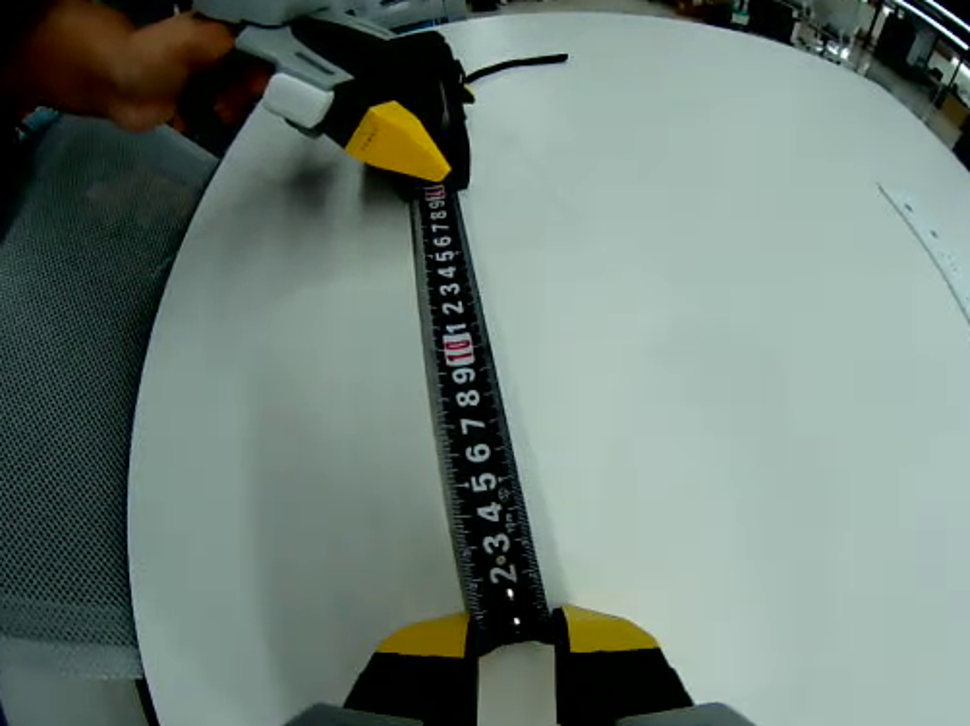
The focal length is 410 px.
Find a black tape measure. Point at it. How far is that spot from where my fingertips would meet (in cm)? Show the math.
Where the fingertips would meet: at (532, 606), depth ~ 12.5 cm
Black tape measure: at (495, 551), depth ~ 11.4 cm
Ahead = object depth - fingertip depth = 11.4 - 12.5 = -1.1 cm
Right of the fingertips ~ -1.1 cm
Down from the fingertips ~ -2.3 cm
Distance = sqrt(ahead**2 + right**2 + down**2) = sqrt((-1.1)**2 + (-1.1)**2 + (-2.3)**2) = 2.8 cm
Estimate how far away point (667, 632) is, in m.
0.118
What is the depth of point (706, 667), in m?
0.112
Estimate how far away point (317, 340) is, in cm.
16.4
